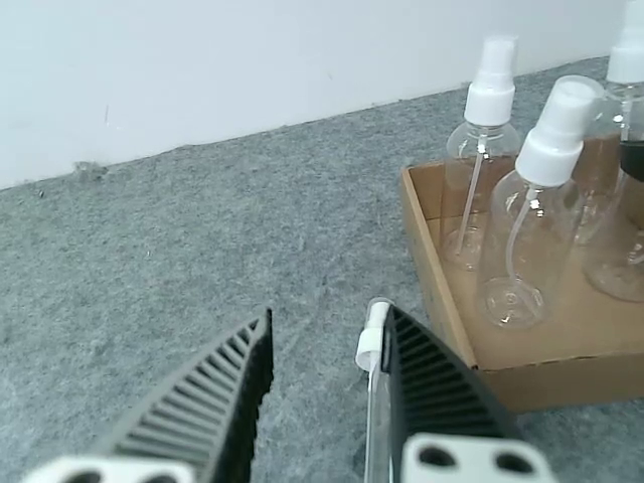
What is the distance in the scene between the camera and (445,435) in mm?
81

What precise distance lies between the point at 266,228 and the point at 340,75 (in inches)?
8.17

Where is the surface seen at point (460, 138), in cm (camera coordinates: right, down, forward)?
(7.9, -6.0, 25.9)

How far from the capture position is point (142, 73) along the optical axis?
46.2cm

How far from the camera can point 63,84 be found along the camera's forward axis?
45.7 cm

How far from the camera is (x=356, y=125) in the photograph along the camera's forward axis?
1.615 ft

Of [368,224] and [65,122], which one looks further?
[65,122]

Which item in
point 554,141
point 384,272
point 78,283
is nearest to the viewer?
point 554,141

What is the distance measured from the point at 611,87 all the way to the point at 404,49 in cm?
26.5

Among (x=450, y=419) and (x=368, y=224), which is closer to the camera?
(x=450, y=419)

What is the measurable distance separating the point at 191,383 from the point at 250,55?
0.433m

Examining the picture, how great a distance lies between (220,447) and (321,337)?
222 millimetres

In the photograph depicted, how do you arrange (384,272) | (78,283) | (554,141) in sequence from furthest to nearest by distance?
1. (78,283)
2. (384,272)
3. (554,141)

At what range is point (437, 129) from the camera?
46.1 centimetres

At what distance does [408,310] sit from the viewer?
0.303 m

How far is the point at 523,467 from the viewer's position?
74 millimetres

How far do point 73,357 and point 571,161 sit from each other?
0.331 m

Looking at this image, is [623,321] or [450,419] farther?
[623,321]

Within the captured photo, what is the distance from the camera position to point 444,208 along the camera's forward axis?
0.310 m

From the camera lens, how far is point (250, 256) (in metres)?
0.368

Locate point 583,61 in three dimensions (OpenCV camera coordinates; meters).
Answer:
(0.296, -0.206, 0.514)

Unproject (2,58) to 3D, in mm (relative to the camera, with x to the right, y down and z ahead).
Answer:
(-306, -178, 433)

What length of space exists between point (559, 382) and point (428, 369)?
0.524 ft
